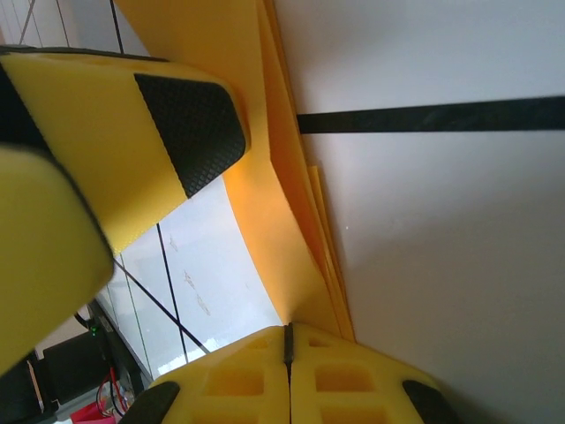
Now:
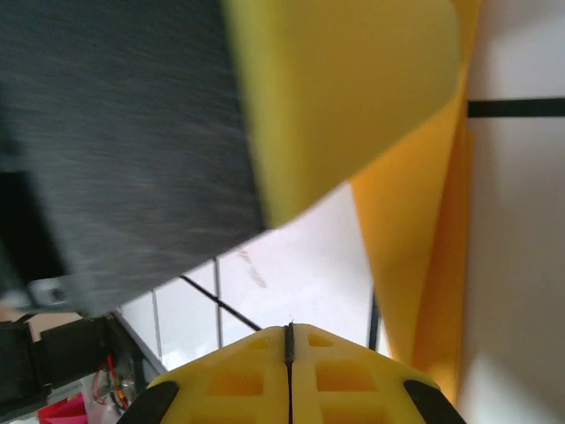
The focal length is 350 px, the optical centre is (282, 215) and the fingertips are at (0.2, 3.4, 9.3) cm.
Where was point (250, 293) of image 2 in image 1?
[200, 319]
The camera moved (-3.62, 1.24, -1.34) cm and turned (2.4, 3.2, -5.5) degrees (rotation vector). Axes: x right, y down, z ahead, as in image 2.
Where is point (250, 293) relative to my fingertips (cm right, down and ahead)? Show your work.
Match in image 1: (200, 319)
Lens distortion: small
Without the rotation = (200, 319) rotated by (-2.4, -3.2, 5.5) degrees = (167, 327)
Disparity in x = 167 - 250 = -83 px
Pixels from centre = 167 - 282 = -115 px
Depth = (focal length × move right - pixels from centre × move ahead) / disparity = (350 × (-3.62) - (-115) × (-1.34)) / (-83) = (-1267 - 154.1) / (-83) = -1421.1 / (-83) = 17.1 cm
Right of the camera = (x - centre x) × depth / focal length = (250 - 282) × 17.1 / 350 = -1.6 cm
Down from the camera = (y - centre y) × depth / focal length = (293 - 215) × 17.1 / 350 = 3.8 cm
Offset = (right, down, depth) - fingertips = (-1.6, 3.8, 17.1) - (0.2, 3.4, 9.3) = (-1.8, 0.4, 7.8) cm
Between the fingers? no
